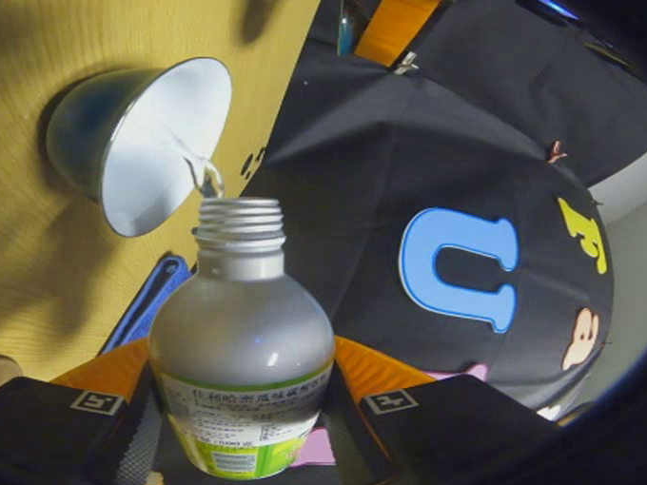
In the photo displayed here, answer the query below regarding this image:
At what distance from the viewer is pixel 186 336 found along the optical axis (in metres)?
0.075

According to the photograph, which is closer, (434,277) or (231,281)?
(231,281)

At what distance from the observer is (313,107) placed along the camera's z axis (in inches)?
23.74

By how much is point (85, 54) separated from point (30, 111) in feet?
0.146

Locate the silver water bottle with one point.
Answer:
[241, 346]

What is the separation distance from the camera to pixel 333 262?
0.604m

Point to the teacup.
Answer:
(149, 142)

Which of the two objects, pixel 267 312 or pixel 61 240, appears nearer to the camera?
pixel 267 312

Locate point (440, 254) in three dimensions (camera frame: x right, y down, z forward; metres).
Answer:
(0.238, 0.030, 0.578)

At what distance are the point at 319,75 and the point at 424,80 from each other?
248mm

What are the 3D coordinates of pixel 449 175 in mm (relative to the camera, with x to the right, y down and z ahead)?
(267, -145, 569)

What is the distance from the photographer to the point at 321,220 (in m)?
0.607

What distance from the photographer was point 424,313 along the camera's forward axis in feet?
1.876

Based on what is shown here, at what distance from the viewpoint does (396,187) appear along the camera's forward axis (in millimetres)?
585

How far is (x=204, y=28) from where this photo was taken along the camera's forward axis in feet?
0.560

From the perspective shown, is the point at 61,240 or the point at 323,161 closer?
the point at 61,240

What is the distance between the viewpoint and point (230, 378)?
72 mm

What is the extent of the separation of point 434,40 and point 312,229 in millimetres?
618

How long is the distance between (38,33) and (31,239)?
0.424 ft
